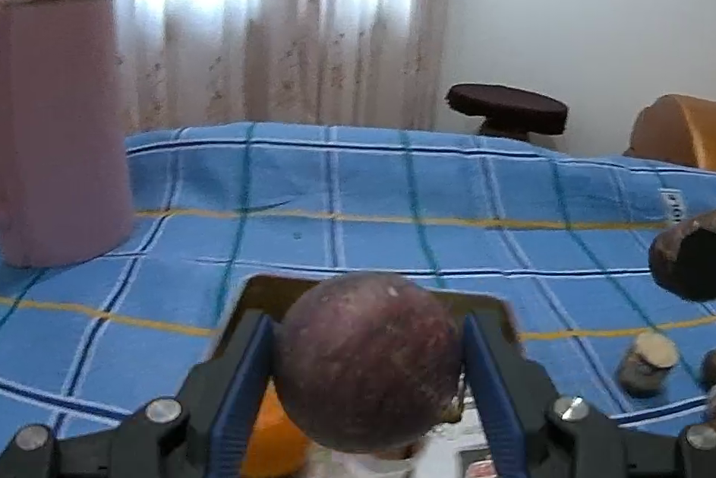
Q: How far does the camera sit from the dark stool in inches? Round it.
A: approx. 80 inches
Q: How wide is the round purple passion fruit, so I know how far to open the claw in inches? Round it.
A: approx. 2 inches
